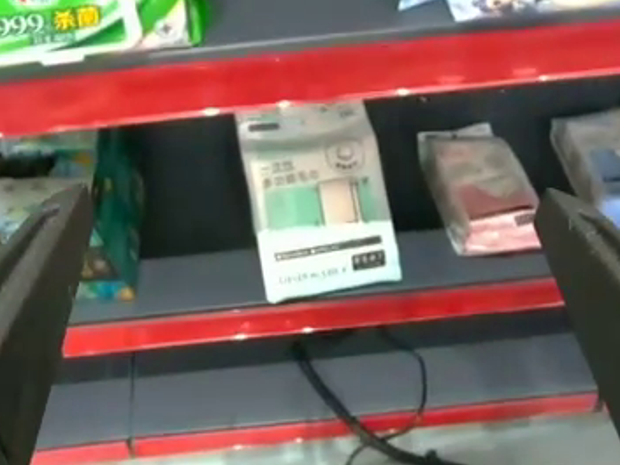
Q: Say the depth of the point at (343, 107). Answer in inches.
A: 30.2 inches
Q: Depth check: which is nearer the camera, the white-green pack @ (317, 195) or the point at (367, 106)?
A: The white-green pack @ (317, 195)
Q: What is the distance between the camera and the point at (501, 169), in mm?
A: 806 millimetres
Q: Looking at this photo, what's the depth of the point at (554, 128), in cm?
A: 87.7 centimetres
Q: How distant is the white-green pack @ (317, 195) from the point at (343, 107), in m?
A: 0.131 metres
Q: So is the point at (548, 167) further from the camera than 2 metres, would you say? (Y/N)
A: N
